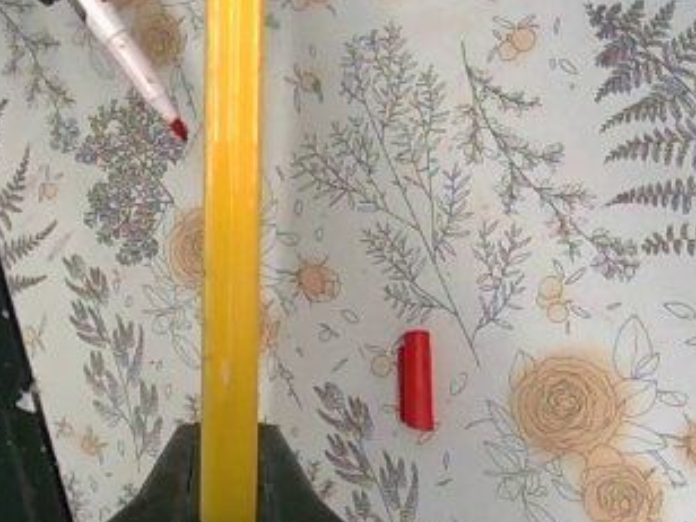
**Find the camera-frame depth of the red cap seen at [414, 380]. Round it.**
~38 cm

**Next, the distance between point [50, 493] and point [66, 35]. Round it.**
~23 cm

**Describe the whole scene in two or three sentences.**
A white marker with a red tip and a separate red cap lie on a pale surface printed with flowers, ferns and leafy sprigs. A long yellow bar runs down the picture from the top to the bottom, in front of a dark shape at the bottom edge. Part of something dark green shows at the lower left.

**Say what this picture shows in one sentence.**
It shows an uncapped red marker and its cap on a floral-patterned surface, with a long yellow bar crossing the view.

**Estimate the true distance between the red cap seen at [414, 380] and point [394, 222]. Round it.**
~7 cm

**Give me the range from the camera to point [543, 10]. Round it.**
~39 cm

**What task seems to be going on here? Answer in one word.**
Capping

